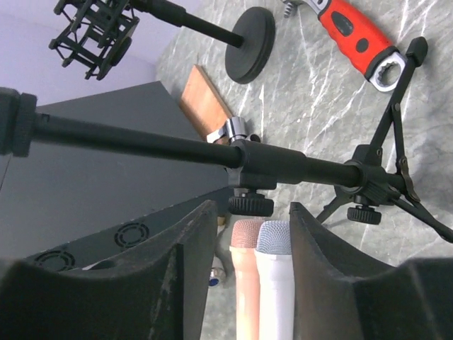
If the shock-mount tripod at x=1, y=124 were spun around to face directly away from the white microphone at x=274, y=244, which side of the picture would it be facing, left or right?
left
Setting something down next to the red wrench at x=365, y=45 but not between the shock-mount tripod at x=1, y=124 and the red wrench at x=365, y=45, which side of the red wrench at x=365, y=45 should it go, left or right?
right
If this photo were turned upside down, which would then appear higher in it: the shock-mount tripod at x=1, y=124 or the red wrench at x=365, y=45?
the shock-mount tripod
Suppose a gust pushed the red wrench at x=365, y=45 rightward in the camera's view. Would that bring it nearer to the white microphone at x=274, y=244 side to side?
no
